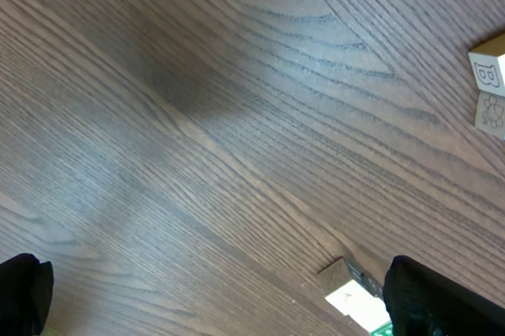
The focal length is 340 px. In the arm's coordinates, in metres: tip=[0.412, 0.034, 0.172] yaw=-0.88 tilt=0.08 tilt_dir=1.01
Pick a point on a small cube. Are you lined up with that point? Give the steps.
Small cube: pixel (504, 57)
Spot straight below the gripper: (210, 113)
Gap right in the image ≈ 0.182 m
Gap up in the image ≈ 0.048 m
Image right, in the arm's axes = (cos(yaw), sin(yaw)) = (cos(-0.88), sin(-0.88)) = (0.637, -0.771)
Image up, in the arm's axes = (-sin(yaw), cos(yaw)) = (0.771, 0.637)
Move = gap right × image right + gap up × image up = 0.182 × (0.637, -0.771) + 0.048 × (0.771, 0.637) = (0.153, -0.110) m
New position = tip + move = (0.412, 0.034) + (0.153, -0.110) = (0.565, -0.076) m
Distance to move = √(0.153² + (-0.110)²) = 0.188 m
Lined up (within 0.02 m)? 0.188 ≥ 0.02, so no
